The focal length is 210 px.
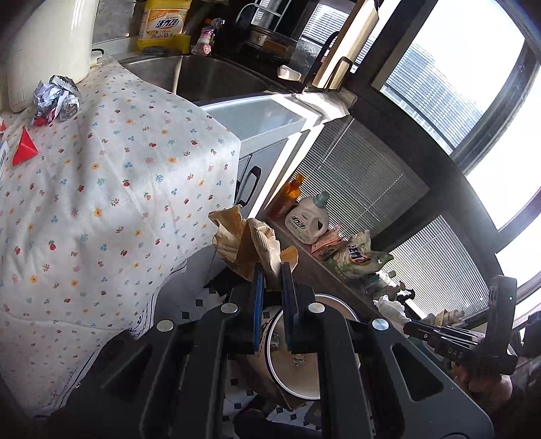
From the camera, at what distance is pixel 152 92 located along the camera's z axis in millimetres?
230

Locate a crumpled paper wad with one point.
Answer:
[56, 98]

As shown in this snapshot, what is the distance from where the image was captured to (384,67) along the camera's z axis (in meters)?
0.437

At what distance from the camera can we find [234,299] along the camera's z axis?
86 mm

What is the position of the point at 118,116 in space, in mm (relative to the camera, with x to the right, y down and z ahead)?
(-181, -120, 178)

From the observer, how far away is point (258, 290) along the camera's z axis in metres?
0.089

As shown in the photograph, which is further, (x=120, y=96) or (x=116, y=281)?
(x=120, y=96)

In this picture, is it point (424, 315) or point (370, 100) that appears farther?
point (424, 315)

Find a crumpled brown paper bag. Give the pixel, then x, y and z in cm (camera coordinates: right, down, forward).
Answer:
(243, 240), at (-1.8, 1.6, 13.9)

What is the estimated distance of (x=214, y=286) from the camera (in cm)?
101.4

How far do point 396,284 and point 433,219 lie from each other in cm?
37.3

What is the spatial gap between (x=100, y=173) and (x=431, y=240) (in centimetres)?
95.3

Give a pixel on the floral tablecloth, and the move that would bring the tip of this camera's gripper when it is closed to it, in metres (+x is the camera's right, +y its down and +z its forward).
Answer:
(101, 203), offset (-0.138, -0.046, -0.001)

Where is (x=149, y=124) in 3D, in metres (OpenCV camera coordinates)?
(-0.138, -0.105, 0.193)

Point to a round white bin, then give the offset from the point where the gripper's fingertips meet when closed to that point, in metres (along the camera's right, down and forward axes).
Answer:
[301,385], offset (0.075, 0.366, 0.239)

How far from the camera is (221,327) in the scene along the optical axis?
2.52 inches

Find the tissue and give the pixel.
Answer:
(391, 306)

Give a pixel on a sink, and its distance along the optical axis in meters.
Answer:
(210, 74), 0.475 meters

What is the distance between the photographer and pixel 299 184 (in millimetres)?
784

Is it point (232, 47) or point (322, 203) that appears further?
point (322, 203)

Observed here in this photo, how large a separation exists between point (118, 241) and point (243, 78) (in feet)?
1.639

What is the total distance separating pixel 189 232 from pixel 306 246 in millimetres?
699

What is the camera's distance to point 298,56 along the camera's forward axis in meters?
0.402
